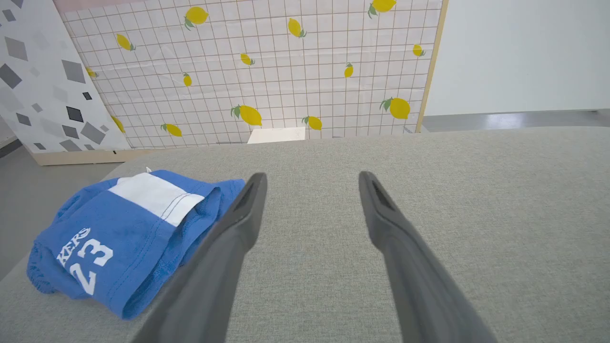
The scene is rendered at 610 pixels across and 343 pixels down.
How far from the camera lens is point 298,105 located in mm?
891

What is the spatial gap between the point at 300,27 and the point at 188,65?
1.359ft

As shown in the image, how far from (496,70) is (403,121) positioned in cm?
48.1

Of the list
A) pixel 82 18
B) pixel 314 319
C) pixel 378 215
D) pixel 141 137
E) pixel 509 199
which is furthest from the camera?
pixel 141 137

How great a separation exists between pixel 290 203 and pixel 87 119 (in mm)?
1114

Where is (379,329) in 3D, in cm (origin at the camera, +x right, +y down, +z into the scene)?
(6.0, 13.3, 17.8)

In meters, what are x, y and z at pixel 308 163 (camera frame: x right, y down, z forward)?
(0.007, 0.001, 0.366)

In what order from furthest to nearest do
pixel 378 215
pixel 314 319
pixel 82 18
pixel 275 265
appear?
pixel 82 18
pixel 275 265
pixel 314 319
pixel 378 215

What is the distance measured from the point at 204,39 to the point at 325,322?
859mm

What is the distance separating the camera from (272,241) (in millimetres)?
249

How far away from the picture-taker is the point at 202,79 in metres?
0.837

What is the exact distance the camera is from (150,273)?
0.205 metres

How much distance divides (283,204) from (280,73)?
0.648 metres

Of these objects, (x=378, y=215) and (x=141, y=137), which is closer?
(x=378, y=215)

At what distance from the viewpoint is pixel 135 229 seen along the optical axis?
213mm

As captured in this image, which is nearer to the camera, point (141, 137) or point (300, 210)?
point (300, 210)

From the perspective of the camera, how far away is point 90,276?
185mm

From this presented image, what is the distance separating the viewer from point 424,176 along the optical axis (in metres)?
0.316

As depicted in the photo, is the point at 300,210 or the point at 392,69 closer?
the point at 300,210

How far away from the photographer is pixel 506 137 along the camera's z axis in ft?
1.306

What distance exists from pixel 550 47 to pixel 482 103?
0.314 metres

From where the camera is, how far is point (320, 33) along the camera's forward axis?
74.7 cm

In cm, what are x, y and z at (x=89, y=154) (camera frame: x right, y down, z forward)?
(-100.0, -3.8, 105.0)
